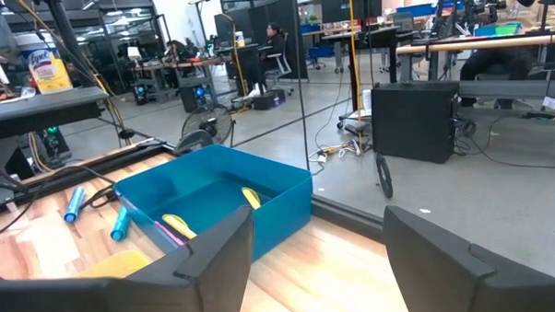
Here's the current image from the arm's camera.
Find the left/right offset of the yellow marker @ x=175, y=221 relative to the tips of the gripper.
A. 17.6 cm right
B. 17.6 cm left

B

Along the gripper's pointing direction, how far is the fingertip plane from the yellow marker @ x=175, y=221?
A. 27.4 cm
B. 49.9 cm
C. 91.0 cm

A

